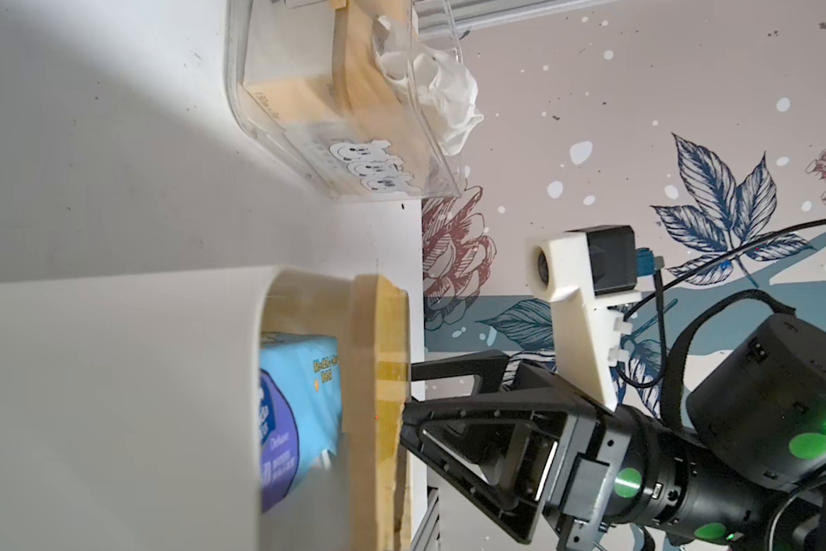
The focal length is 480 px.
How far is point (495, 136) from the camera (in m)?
0.767
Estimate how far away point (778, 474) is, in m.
0.211
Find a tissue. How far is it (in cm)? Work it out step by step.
Pixel: (448, 88)
Edge pixels: (400, 100), (453, 55)
Apparent size = √((453 - 400)² + (100 - 55)²) = 70 px
Real size ≈ 3.5 cm
Distance from the camera = focal length · real size / apparent size = 480 · 3.5 / 70 = 24.0 cm
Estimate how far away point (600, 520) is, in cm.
20.7
